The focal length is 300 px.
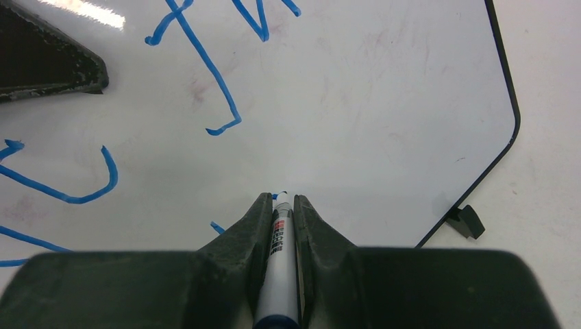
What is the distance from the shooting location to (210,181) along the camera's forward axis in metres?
0.16

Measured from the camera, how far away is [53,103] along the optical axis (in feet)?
0.40

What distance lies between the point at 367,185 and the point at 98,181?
161 millimetres

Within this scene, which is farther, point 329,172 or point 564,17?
point 564,17

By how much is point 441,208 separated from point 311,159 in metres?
0.14

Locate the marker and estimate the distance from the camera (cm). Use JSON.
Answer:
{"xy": [280, 274], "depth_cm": 8.3}

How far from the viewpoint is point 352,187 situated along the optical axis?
203 mm

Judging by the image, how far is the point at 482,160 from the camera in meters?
0.26

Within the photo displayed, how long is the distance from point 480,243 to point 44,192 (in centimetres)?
32.0

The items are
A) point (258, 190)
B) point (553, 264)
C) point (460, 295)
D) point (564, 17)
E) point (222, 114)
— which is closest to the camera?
point (460, 295)

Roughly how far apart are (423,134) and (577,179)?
17.7 centimetres

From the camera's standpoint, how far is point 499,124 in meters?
0.25

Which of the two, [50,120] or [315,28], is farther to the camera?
[315,28]

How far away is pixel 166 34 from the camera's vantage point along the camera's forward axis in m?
0.13

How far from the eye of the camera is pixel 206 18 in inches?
5.26

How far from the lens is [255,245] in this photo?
0.270 feet

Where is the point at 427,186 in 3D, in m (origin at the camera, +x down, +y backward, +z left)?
(0.017, -0.237, -0.112)

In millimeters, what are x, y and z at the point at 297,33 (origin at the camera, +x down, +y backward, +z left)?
(-68, -153, -5)
